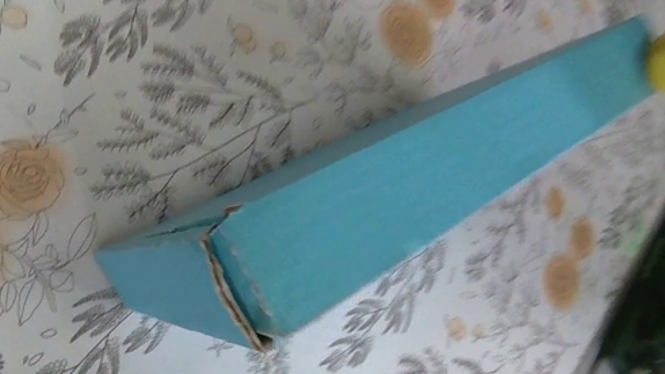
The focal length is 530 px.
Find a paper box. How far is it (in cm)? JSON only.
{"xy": [243, 270], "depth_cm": 10.6}
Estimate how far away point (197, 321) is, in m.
0.142
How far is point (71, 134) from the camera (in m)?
0.215
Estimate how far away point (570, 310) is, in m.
0.371
